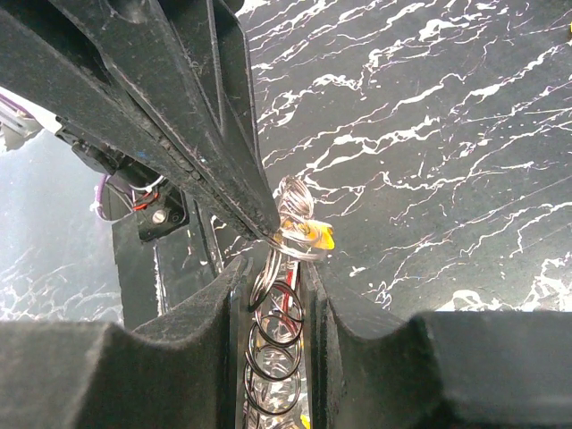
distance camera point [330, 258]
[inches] About 14.0 inches.
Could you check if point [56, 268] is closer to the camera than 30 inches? yep
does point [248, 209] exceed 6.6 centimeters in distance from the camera yep
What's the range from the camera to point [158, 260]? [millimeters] About 426 millimeters.
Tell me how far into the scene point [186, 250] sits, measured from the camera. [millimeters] Close to 423 millimeters.
